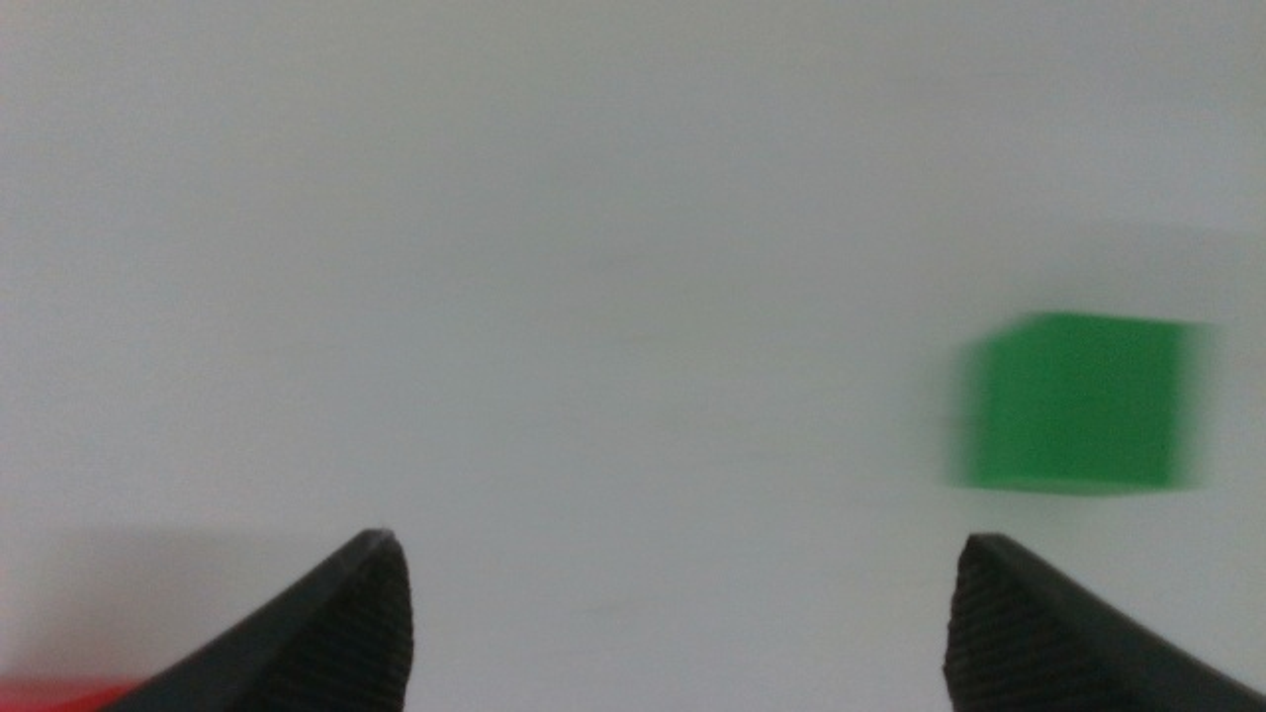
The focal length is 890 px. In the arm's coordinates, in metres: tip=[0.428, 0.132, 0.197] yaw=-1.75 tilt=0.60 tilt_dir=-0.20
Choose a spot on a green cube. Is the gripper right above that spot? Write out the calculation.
Green cube: at (1079, 382)
Going straight down, the gripper lands at: (644, 581)
Offset right in the image ≈ 0.128 m
Offset up in the image ≈ 0.060 m
Image right, in the arm's axes = (cos(yaw), sin(yaw)) = (cos(-1.75), sin(-1.75)) = (-0.178, -0.984)
Image up, in the arm's axes = (-sin(yaw), cos(yaw)) = (0.984, -0.178)
Move = offset right × image right + offset up × image up = 0.128 × (-0.178, -0.984) + 0.060 × (0.984, -0.178) = (0.036, -0.137) m
New position = tip + move = (0.428, 0.132) + (0.036, -0.137) = (0.464, -0.005) m
Distance to move = √(0.036² + (-0.137)²) = 0.142 m
Lined up (within 0.02 m)? 0.142 ≥ 0.02, so no
